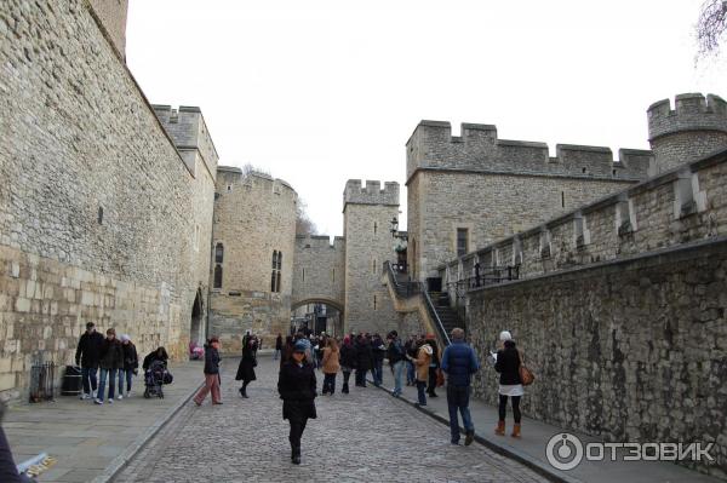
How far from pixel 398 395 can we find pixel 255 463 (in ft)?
25.0

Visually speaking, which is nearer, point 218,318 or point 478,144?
point 478,144

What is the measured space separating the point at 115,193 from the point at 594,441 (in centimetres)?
1186

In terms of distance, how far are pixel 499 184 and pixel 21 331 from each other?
18761 millimetres

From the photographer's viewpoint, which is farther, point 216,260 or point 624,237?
point 216,260

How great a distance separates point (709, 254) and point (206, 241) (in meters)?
27.3

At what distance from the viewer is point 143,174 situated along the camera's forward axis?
16891 mm

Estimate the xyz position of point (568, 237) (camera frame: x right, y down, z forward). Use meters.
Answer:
(4.19, -0.07, 12.07)

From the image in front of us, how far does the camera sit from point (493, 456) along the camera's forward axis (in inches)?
289

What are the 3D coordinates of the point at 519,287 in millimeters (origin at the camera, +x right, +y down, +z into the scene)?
(2849, 843, 10820)

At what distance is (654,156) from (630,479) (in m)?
21.3

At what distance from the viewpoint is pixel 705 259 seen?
606 centimetres

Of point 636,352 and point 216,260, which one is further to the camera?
point 216,260

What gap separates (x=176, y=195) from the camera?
21797 millimetres

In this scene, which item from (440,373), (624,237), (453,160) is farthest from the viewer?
(453,160)

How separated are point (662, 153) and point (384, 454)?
19280 millimetres

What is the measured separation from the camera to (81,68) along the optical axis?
11766mm

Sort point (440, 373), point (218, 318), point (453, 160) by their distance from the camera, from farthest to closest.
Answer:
point (218, 318)
point (453, 160)
point (440, 373)

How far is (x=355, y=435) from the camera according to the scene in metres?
8.89

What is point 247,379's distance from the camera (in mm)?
13336

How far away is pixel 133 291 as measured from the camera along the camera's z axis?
16.4 m

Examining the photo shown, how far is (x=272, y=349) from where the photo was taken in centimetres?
3406

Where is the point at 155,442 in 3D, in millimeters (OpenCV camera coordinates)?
(-2787, 2698, 7930)
